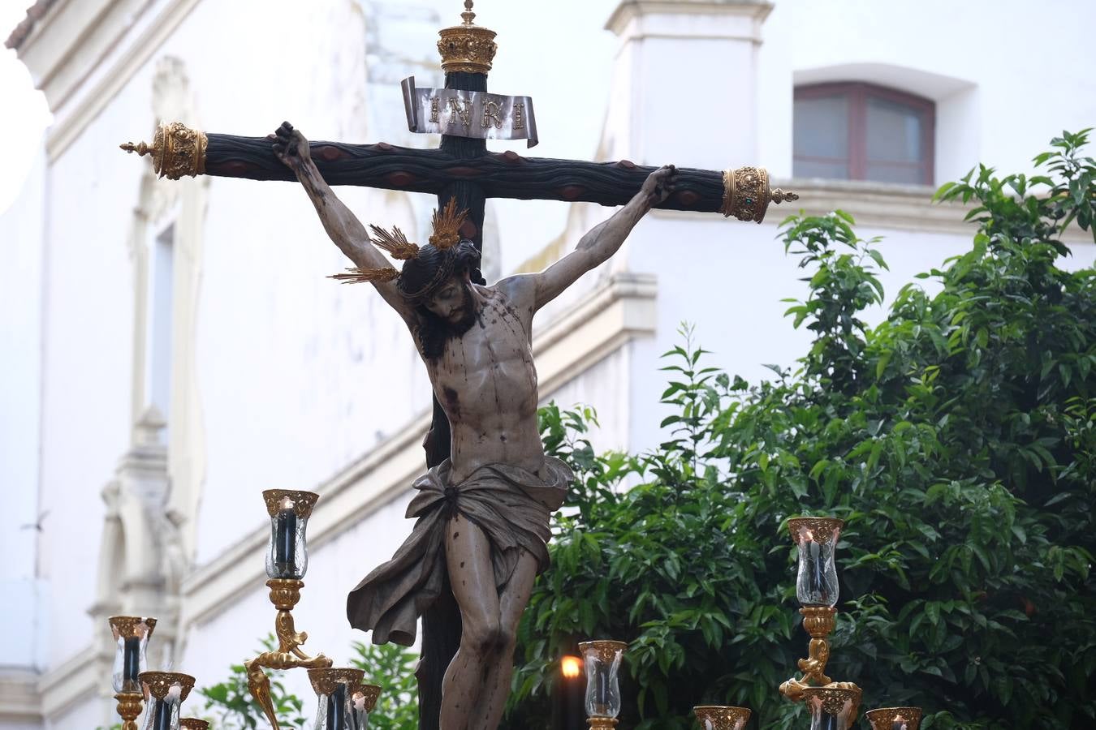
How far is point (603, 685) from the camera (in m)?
18.609
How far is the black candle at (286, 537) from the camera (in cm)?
1792.2
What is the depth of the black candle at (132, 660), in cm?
1954.7
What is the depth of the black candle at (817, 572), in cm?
1800.0
